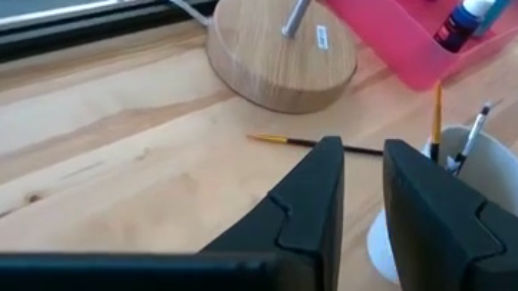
Moving straight along its axis, the tool tip reaches the level of the white cup at (x=495, y=174) after 184 millimetres.
The sideways and vertical offset from the gripper's axis to the white cup at (x=495, y=174) is 112 millimetres to the right and 112 millimetres down.
The pink tray at (x=391, y=16) is located 398 millimetres from the end effector's fingertips.
